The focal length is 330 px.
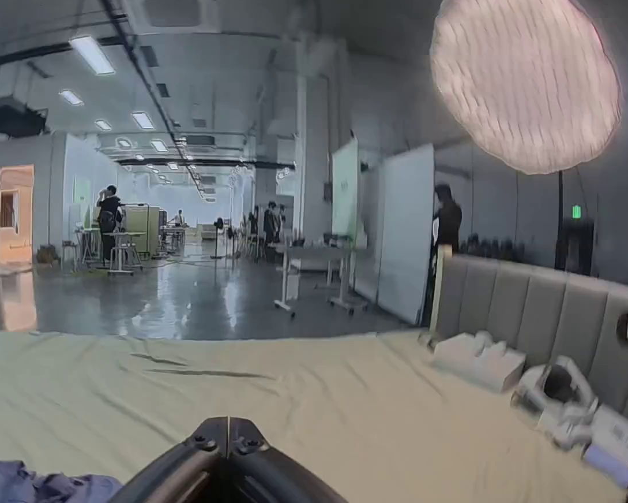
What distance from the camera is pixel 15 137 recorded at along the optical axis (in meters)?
4.929

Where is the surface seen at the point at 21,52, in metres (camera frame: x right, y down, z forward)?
(-4.247, -3.325, 3.041)

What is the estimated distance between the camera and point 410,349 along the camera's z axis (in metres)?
1.228

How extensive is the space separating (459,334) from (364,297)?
324.3 centimetres

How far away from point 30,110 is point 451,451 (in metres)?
8.003

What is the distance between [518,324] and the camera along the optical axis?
3.440 ft

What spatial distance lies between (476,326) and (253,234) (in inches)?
217.11

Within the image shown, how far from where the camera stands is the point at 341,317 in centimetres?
352.7

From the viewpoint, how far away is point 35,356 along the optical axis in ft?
2.417

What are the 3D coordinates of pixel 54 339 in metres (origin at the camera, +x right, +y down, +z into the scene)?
(-0.926, 0.312, 0.894)

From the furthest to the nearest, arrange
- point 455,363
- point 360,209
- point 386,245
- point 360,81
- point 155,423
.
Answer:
point 360,81 > point 360,209 > point 386,245 > point 455,363 > point 155,423

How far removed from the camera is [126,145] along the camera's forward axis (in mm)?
6061

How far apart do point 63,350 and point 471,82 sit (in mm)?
1921

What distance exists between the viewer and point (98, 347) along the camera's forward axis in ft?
2.971

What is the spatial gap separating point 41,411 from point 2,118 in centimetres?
733.9

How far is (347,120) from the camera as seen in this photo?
5.865 meters

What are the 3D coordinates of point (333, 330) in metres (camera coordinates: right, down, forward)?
(0.200, 0.736, 3.063)

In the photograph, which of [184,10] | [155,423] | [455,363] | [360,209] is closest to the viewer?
[155,423]

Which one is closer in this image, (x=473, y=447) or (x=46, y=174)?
(x=473, y=447)

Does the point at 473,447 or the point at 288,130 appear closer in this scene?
the point at 473,447

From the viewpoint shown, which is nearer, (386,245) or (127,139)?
(386,245)

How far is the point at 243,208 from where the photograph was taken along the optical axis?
21.384ft

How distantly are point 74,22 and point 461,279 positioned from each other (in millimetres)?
5456
